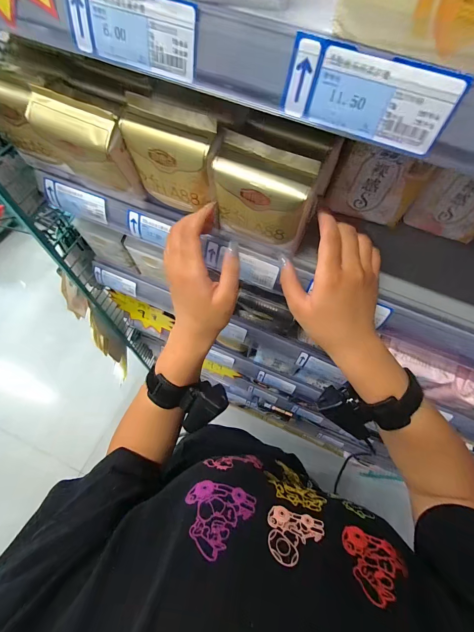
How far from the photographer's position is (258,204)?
0.875 feet

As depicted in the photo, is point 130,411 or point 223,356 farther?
point 223,356

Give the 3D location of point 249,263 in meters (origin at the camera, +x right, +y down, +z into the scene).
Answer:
(0.015, -0.063, 0.349)

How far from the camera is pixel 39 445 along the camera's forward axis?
1.889 metres

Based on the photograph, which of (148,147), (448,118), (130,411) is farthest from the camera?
(130,411)

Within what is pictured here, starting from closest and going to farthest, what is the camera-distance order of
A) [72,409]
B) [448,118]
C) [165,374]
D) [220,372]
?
[448,118] → [165,374] → [220,372] → [72,409]

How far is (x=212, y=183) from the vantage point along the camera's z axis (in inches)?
10.83

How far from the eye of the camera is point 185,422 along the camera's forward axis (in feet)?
1.166

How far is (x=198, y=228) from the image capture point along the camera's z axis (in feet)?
0.908

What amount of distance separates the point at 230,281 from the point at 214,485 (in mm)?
184

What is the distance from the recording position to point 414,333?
375 millimetres

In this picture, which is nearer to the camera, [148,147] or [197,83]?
[197,83]

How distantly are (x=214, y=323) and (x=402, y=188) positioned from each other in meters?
0.256

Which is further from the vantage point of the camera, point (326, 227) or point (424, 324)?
point (424, 324)

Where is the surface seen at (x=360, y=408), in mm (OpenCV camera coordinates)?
(138, 104, 324)

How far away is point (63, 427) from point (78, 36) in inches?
90.79

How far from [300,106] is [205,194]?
130 mm

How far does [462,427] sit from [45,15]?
726mm

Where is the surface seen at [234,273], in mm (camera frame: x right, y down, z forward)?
(-3, -42, 282)

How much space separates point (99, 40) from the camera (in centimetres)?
19.9

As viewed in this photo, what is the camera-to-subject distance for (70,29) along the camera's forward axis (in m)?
0.201

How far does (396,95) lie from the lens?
0.162 m

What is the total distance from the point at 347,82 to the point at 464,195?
24.8cm
